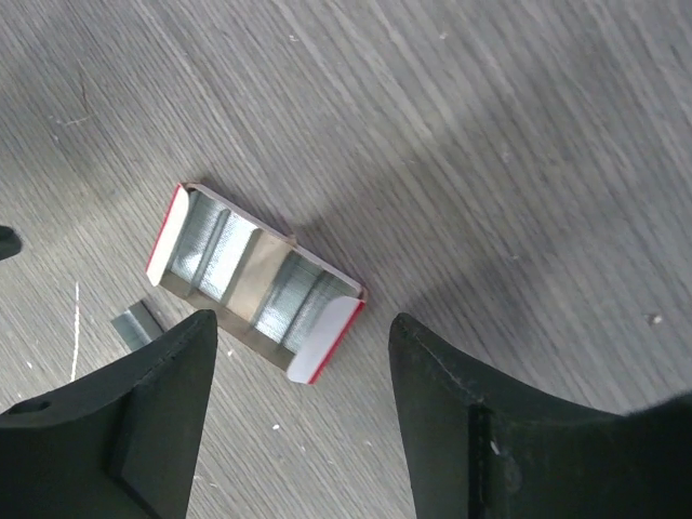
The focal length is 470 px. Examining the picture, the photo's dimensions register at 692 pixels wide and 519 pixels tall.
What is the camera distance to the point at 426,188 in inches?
5.45

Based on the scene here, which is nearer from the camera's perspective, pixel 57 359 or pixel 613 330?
pixel 613 330

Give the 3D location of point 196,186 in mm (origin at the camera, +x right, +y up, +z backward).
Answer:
(-50, 24, -153)

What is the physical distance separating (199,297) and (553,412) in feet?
0.428

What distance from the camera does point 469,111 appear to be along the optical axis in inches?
5.10

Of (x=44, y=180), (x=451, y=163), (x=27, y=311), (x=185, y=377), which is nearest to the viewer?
(x=185, y=377)

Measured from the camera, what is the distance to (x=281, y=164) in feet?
0.485

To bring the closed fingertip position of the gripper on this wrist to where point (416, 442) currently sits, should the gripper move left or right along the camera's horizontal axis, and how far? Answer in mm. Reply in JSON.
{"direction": "right", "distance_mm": 32}

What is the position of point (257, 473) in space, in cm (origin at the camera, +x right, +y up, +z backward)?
(-3.7, -8.9, -19.0)

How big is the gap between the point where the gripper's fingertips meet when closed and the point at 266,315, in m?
0.020

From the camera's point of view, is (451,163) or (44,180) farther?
(44,180)

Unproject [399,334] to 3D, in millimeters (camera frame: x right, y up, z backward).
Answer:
(15, -21, -132)

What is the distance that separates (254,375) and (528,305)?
9.9cm

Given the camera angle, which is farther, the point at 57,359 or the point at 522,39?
the point at 57,359

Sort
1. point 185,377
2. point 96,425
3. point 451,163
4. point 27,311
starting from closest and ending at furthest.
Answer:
point 96,425 → point 185,377 → point 451,163 → point 27,311

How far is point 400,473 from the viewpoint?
6.72 inches

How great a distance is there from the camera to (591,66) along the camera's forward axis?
0.392 feet

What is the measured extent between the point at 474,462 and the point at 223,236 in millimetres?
113

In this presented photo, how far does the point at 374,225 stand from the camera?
5.74 inches

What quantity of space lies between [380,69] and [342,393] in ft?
0.352

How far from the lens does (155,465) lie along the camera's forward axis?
8.8 centimetres

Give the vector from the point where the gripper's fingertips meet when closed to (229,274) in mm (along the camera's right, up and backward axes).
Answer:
(-27, 15, -16)

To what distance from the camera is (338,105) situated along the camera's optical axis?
5.43 inches

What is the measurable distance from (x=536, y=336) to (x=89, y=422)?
123 millimetres

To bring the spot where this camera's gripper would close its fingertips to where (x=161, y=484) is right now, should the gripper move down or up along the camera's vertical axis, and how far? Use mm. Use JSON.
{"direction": "down", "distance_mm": 27}

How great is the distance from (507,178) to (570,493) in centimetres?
9.4

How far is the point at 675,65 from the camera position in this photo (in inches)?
4.56
